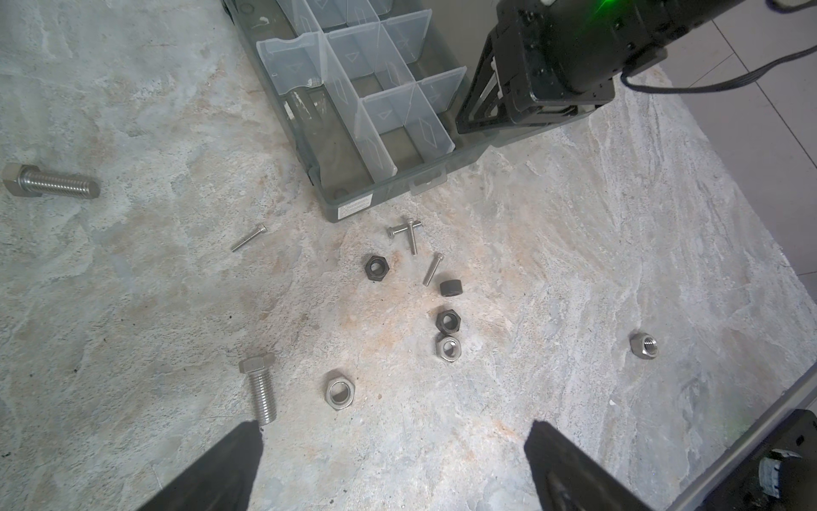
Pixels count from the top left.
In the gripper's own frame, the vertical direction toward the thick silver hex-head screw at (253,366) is down.
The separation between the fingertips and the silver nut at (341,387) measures 16.4 centimetres.
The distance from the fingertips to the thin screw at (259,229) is 22.1 centimetres.
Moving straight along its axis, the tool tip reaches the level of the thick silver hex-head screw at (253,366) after 10.2 centimetres.
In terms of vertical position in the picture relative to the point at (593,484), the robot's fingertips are further up.
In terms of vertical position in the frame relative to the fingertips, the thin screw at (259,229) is further up.
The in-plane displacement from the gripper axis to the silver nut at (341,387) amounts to 4.4 centimetres to the left and 10.6 centimetres down.
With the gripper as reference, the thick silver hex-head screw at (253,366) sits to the left.
